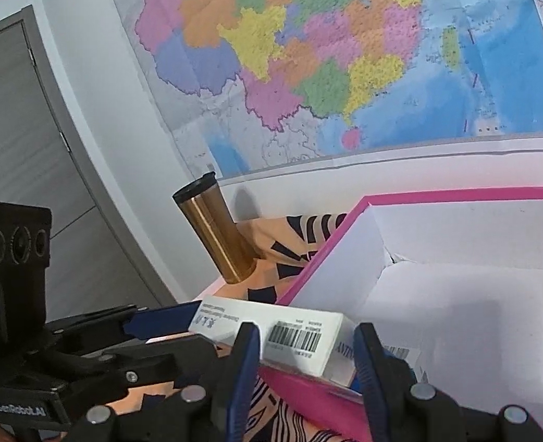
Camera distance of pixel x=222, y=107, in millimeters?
564 millimeters.

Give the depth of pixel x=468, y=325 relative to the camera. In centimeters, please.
25.9 centimeters.

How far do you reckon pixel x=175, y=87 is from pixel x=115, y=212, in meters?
0.919 meters.

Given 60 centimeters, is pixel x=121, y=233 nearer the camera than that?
No.

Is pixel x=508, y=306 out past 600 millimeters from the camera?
No.

